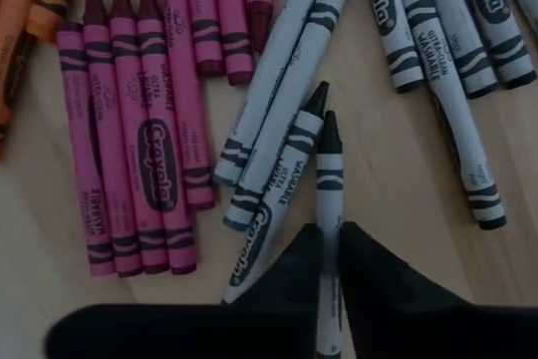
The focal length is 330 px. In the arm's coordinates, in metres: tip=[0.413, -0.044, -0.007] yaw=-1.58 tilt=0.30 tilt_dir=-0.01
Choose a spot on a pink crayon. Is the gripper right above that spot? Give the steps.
Pink crayon: at (188, 99)
Spot straight below the gripper: (325, 234)
Error right in the picture ≈ -0.043 m
Error up in the picture ≈ 0.044 m
Picture right, in the arm's axes = (cos(yaw), sin(yaw)) = (cos(-1.58), sin(-1.58)) = (-0.009, -1.000)
Picture up, in the arm's axes = (-sin(yaw), cos(yaw)) = (1.000, -0.009)
Move = error right * picture right + error up * picture up = -0.043 * (-0.009, -1.000) + 0.044 * (1.000, -0.009) = (0.044, 0.043) m
Goal = tip + move = (0.413, -0.044) + (0.044, 0.043) = (0.457, -0.001) m
Distance to move = sqrt(0.044^2 + 0.043^2) = 0.062 m
Lined up (within 0.02 m)? 0.062 >= 0.02, so no
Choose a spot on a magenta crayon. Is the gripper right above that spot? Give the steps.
Magenta crayon: at (80, 110)
Spot straight below the gripper: (325, 234)
Error right in the picture ≈ -0.077 m
Error up in the picture ≈ 0.040 m
Picture right, in the arm's axes = (cos(yaw), sin(yaw)) = (cos(-1.58), sin(-1.58)) = (-0.009, -1.000)
Picture up, in the arm's axes = (-sin(yaw), cos(yaw)) = (1.000, -0.009)
Move = error right * picture right + error up * picture up = -0.077 * (-0.009, -1.000) + 0.040 * (1.000, -0.009) = (0.041, 0.077) m
Goal = tip + move = (0.413, -0.044) + (0.041, 0.077) = (0.454, 0.033) m
Distance to move = sqrt(0.041^2 + 0.077^2) = 0.087 m
Lined up (within 0.02 m)? 0.087 >= 0.02, so no
